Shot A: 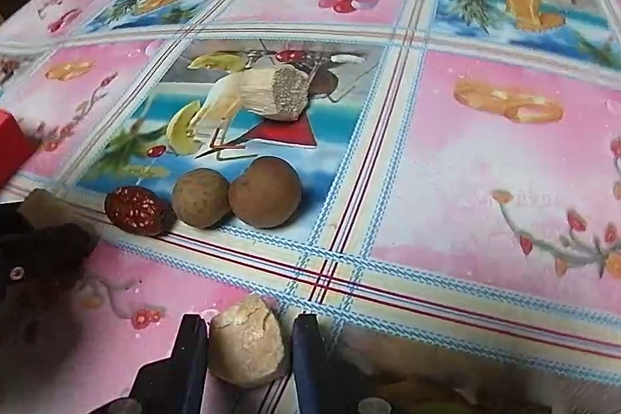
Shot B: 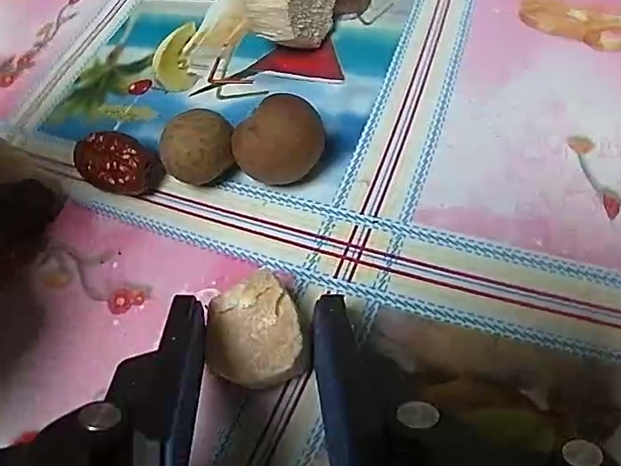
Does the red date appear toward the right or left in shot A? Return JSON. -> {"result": "left"}
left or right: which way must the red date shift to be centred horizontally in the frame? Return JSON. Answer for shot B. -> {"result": "right"}
